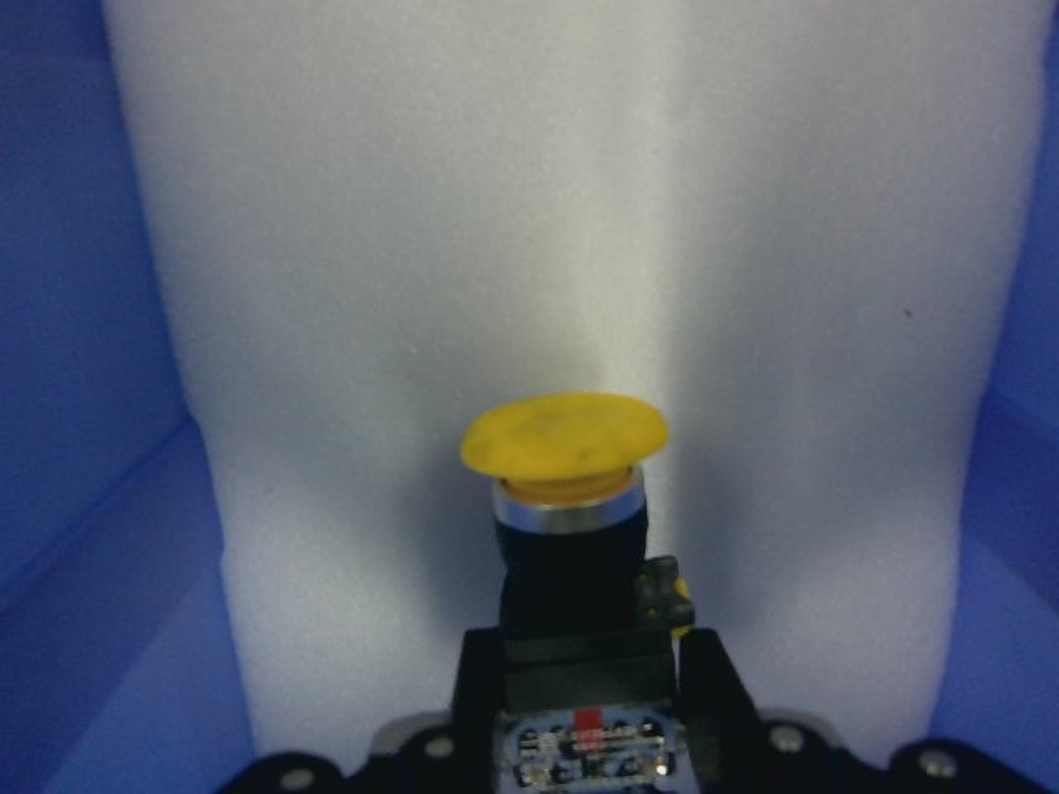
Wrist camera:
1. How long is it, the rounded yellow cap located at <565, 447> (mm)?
approximately 39 mm
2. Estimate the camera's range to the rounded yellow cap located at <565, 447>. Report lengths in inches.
approximately 5.6 in
